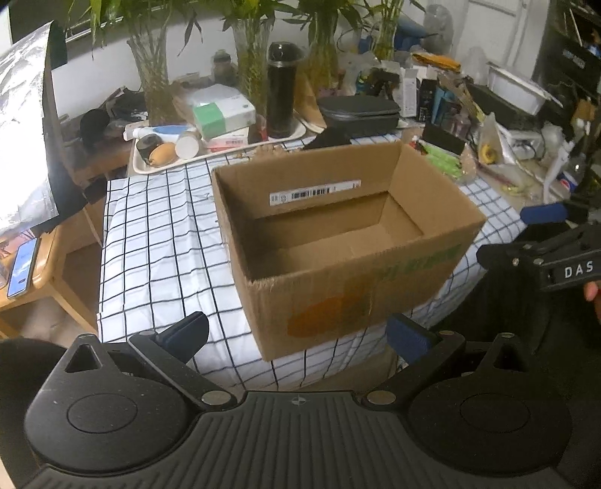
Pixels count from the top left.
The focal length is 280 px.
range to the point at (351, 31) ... 40.2 inches
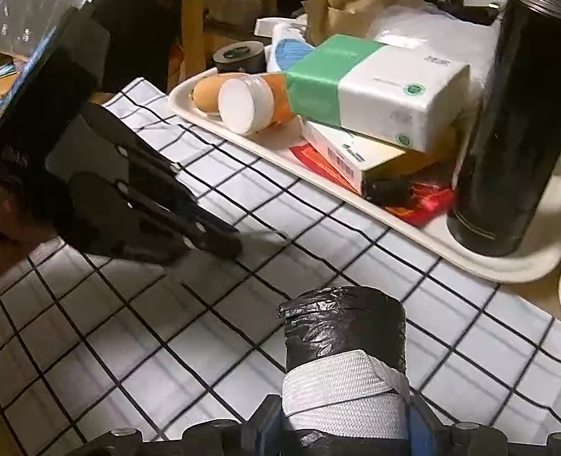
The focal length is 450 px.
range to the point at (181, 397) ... 10.1 inches
